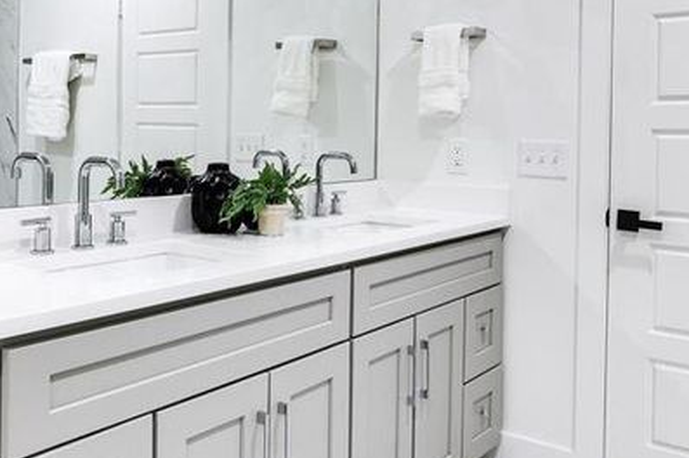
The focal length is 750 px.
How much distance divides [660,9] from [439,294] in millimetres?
1103

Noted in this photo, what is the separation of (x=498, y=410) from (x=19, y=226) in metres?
1.73

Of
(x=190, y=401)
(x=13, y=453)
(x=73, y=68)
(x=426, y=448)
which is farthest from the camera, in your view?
(x=426, y=448)

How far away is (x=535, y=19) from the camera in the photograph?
251 cm

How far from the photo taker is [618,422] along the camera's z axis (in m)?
2.52

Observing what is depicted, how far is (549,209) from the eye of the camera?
2562mm

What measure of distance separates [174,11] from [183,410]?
116 centimetres

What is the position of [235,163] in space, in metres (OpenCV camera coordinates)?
(-0.35, -0.21, 2.35)

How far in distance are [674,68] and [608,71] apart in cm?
19

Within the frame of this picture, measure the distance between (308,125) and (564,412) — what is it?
1.29m

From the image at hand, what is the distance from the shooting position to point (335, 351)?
1.87 meters

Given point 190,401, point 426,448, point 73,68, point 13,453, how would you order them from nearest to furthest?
point 13,453 → point 190,401 → point 73,68 → point 426,448

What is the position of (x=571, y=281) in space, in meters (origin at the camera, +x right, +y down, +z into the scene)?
(0.75, 0.16, 2.55)

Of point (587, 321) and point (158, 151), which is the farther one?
point (587, 321)

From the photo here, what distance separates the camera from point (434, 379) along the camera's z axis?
7.60 feet

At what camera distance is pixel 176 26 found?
209cm

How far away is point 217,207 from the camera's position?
213 centimetres

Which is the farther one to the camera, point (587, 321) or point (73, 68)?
point (587, 321)

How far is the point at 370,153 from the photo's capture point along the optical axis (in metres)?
2.91

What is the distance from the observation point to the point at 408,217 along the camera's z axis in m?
2.69

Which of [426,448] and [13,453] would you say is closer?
[13,453]

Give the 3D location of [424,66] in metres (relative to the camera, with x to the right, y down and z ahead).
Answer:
(0.29, -0.59, 2.69)

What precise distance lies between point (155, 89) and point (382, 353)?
37.6 inches
